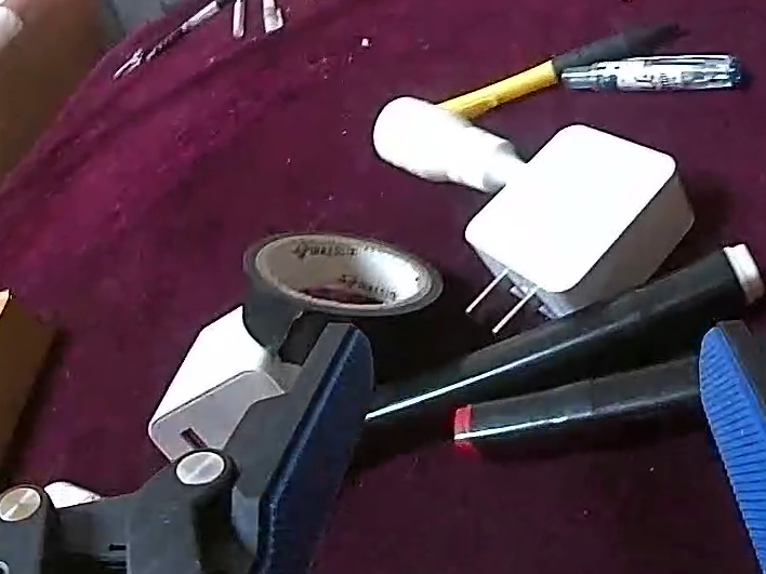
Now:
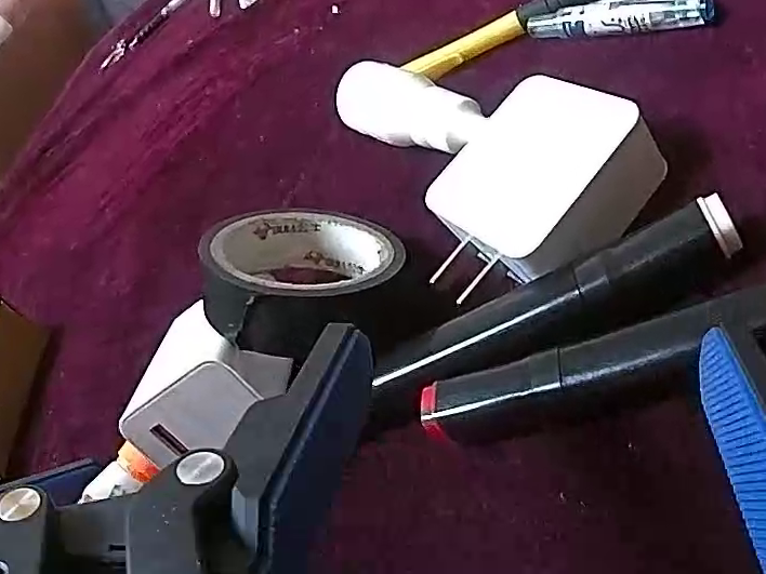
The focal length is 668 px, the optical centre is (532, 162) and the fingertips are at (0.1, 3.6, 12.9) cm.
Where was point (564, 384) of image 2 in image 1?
[595, 413]
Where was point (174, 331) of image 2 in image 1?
[204, 339]
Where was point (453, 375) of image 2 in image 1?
[487, 399]
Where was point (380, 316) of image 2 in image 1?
[417, 340]
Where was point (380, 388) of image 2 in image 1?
[413, 407]
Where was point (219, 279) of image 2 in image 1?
[263, 292]
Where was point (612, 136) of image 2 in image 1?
[649, 188]
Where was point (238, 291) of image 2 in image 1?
[284, 305]
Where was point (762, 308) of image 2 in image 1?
out of view
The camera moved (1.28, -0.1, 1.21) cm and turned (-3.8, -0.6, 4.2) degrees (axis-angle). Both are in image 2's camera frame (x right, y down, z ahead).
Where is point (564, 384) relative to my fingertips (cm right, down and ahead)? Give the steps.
Same point in image 1: (595, 413)
Lens distortion: small
With the camera's turn undone = (595, 413) rotated by (3.8, 0.6, -4.2) degrees = (617, 359)
Parallax in x = 617 - 564 = 53 px
Pixels from centre = 617 - 532 = 85 px
Depth = (focal length * move right - pixels from centre * move ahead) / parallax = (668 * 1.28 - 85 * 1.21) / 53 = (855.04 - 102.85) / 53 = 752.19 / 53 = 14.2 cm
Right of the camera ~ 0.7 cm
Down from the camera ~ 4.9 cm
From the fingertips = (right, down, depth) - fingertips = (0.7, 4.9, 14.2) - (0.1, 3.6, 12.9) = (0.6, 1.3, 1.3) cm
Is that point where the fingertips would close? maybe
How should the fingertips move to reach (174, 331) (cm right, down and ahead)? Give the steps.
Same point in image 1: (204, 339)
Lens distortion: too large to triangulate
Depth ~ 17.0 cm
Right of the camera ~ -10.4 cm
Down from the camera ~ 4.9 cm
From the fingertips = (right, down, depth) - fingertips = (-10.4, 4.9, 17.0) - (0.1, 3.6, 12.9) = (-10.5, 1.3, 4.1) cm
Is that point where the fingertips would close? no
